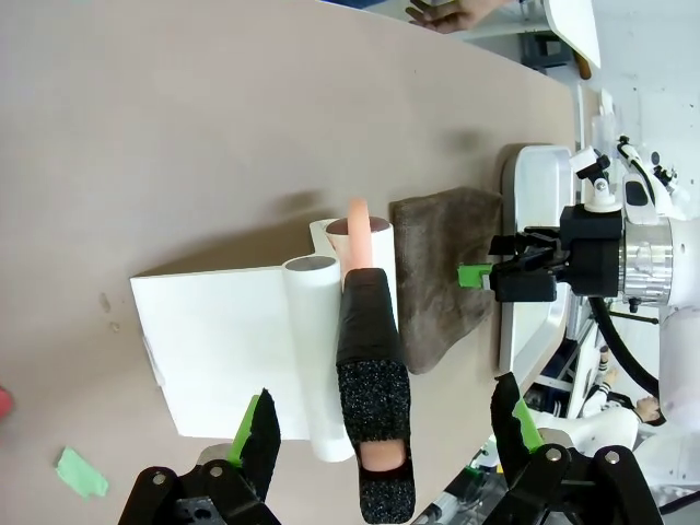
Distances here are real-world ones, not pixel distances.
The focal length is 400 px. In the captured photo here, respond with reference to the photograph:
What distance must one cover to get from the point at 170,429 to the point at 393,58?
12.88 inches

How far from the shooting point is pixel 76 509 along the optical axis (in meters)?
0.17

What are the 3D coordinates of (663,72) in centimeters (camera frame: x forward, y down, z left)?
(220.6, -159.1, -254.6)

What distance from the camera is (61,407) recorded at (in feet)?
0.54

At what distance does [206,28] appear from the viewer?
191 mm

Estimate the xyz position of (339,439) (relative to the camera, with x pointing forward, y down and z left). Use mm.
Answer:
(192, 88, 5)

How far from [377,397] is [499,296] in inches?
10.96

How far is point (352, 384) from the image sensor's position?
11.4 centimetres

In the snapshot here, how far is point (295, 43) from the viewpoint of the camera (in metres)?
0.24

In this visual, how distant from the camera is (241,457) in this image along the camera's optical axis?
0.10 metres

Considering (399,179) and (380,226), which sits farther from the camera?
(399,179)

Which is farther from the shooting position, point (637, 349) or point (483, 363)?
point (637, 349)

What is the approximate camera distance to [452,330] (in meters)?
0.41

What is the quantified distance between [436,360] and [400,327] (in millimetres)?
70

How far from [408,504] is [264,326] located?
10.6cm

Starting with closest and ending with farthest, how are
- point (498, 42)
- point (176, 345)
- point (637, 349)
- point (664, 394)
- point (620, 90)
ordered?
1. point (176, 345)
2. point (664, 394)
3. point (498, 42)
4. point (620, 90)
5. point (637, 349)

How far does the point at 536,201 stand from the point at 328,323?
0.53 m

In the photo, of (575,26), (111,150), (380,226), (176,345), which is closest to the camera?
(111,150)

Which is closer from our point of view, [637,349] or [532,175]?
[532,175]

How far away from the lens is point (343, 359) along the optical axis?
0.12m

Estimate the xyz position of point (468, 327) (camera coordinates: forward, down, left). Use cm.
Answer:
(43.3, 6.7, -13.4)

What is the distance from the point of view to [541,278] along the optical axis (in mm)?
339

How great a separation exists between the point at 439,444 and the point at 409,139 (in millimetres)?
372
